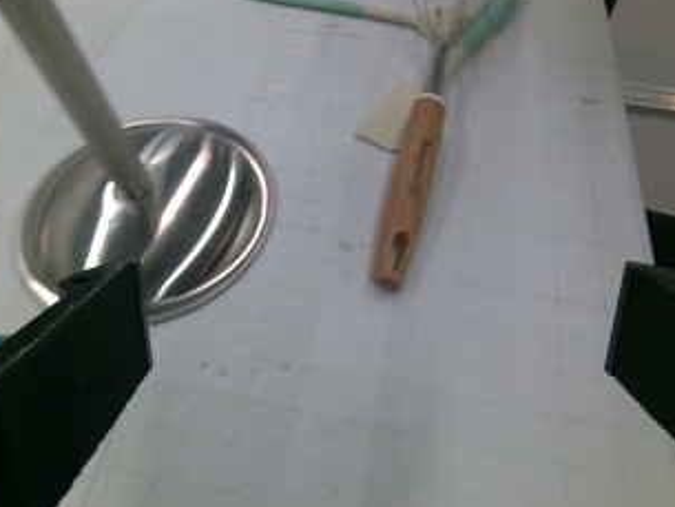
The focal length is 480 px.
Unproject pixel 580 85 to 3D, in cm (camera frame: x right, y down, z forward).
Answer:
(16.6, -11.5, 32.9)

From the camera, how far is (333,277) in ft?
0.83

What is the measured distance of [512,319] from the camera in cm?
24.0

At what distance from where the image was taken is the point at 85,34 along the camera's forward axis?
0.37 meters

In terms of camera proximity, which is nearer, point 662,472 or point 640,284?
point 640,284

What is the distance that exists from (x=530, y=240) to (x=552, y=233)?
0.54 inches

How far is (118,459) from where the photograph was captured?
207 mm

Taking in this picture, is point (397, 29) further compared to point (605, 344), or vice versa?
point (397, 29)

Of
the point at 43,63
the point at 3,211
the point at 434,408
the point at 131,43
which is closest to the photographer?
the point at 43,63

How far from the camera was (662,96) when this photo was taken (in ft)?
3.84

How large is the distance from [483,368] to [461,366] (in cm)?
1.0

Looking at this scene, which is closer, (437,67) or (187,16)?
(437,67)

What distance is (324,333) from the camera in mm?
237

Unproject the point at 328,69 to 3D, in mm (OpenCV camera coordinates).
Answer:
(-6, -130, 339)

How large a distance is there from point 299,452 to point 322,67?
0.841ft

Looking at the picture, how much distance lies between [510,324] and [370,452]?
0.09m

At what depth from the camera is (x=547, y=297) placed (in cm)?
24.6

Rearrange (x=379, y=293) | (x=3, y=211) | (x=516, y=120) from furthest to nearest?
(x=516, y=120) > (x=3, y=211) > (x=379, y=293)

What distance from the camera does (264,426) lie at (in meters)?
0.21

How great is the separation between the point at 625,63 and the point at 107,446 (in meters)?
1.41

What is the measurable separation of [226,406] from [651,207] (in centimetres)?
110.2

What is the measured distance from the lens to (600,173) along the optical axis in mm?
288

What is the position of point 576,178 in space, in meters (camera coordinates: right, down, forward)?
(0.142, -0.045, 0.286)
